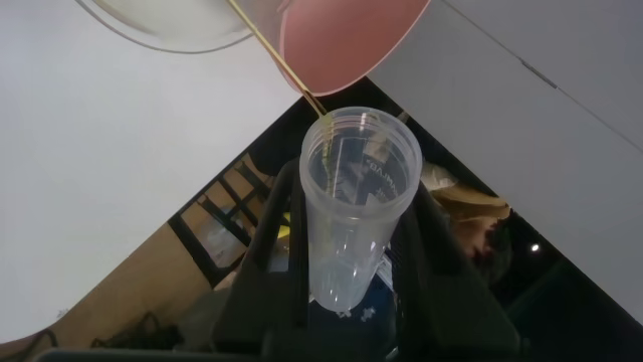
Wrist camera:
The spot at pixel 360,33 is 0.049 m above the work surface.
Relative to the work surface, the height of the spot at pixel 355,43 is 0.053 m.
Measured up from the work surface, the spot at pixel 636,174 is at 0.306 m.
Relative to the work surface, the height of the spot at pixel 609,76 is 0.208 m.
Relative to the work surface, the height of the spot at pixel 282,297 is 0.175 m.
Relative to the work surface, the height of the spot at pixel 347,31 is 0.041 m.
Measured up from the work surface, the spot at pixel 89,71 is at 0.000 m.
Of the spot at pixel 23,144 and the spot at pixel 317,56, the spot at pixel 317,56 is higher.
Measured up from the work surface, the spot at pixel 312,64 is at 0.052 m.
